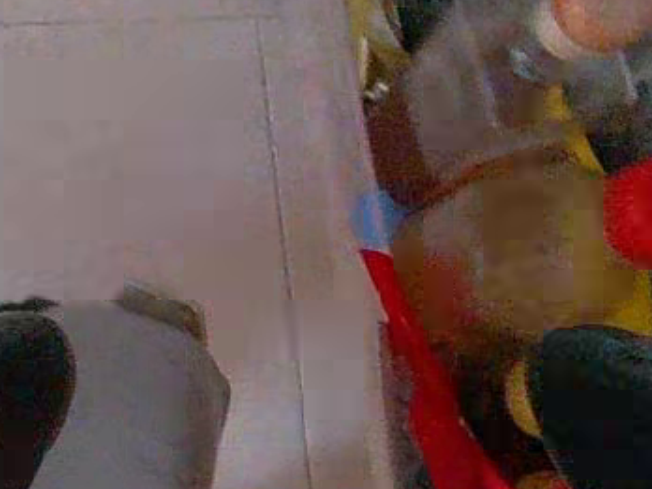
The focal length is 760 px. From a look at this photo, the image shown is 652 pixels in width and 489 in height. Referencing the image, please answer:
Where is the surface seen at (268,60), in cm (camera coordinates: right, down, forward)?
(-4.7, -14.7, 61.2)

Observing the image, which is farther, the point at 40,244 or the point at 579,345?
the point at 40,244

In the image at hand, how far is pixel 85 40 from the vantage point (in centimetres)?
57.7

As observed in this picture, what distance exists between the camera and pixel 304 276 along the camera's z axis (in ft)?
1.948

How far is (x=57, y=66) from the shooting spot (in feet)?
1.869

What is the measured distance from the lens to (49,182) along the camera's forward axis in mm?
555

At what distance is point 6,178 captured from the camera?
1.800 ft

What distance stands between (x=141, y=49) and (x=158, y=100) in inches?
1.68

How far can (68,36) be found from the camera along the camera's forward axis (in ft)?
1.885

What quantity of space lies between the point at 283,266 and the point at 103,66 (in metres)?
0.209

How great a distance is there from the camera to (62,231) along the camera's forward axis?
552 mm

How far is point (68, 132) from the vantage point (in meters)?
0.564

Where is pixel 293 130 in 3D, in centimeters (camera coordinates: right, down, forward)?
(-2.7, -9.1, 61.0)

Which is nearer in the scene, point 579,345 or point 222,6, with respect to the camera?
point 579,345

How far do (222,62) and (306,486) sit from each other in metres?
0.334

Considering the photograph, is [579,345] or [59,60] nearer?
[579,345]

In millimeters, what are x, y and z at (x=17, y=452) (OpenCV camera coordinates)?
(-36, 24, 85)

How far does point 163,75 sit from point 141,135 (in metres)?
0.052

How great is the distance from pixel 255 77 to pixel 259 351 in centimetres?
21.7

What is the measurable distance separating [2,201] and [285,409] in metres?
0.263

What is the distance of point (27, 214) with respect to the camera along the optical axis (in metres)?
0.548
